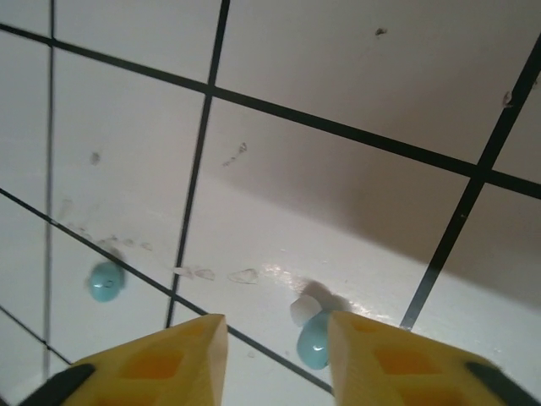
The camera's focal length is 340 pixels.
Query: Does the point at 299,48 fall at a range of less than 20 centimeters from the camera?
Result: Yes
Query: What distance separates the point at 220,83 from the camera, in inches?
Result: Approximately 5.1 inches
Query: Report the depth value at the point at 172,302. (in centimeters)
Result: Approximately 16.8 centimeters
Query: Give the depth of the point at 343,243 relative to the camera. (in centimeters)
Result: Approximately 12.1 centimeters
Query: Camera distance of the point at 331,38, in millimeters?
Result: Approximately 108 millimeters
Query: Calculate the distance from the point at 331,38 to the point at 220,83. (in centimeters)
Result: Approximately 4.6 centimeters
